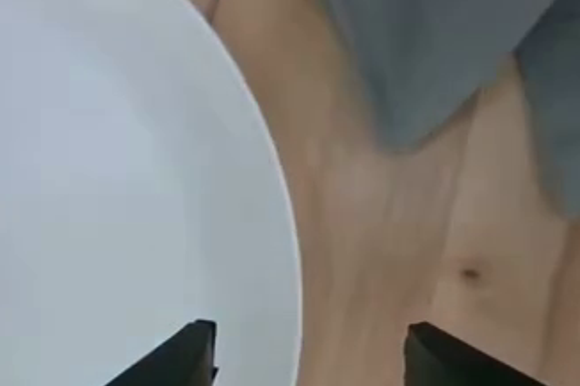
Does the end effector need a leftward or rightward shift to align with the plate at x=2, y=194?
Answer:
left
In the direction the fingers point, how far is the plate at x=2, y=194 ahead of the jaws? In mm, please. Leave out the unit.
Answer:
129
